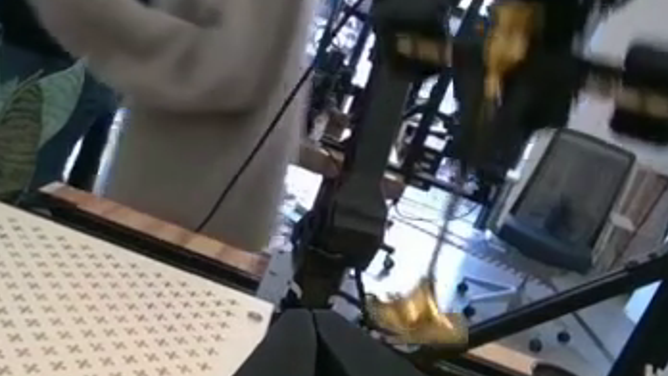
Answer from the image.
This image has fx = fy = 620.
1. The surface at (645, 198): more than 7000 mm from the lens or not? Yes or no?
no
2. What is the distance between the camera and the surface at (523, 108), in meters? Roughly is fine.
0.39
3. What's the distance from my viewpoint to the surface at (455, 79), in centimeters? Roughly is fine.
40
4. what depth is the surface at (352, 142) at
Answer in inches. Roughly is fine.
28
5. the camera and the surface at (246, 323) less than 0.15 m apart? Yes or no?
no
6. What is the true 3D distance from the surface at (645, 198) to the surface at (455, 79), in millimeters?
5030
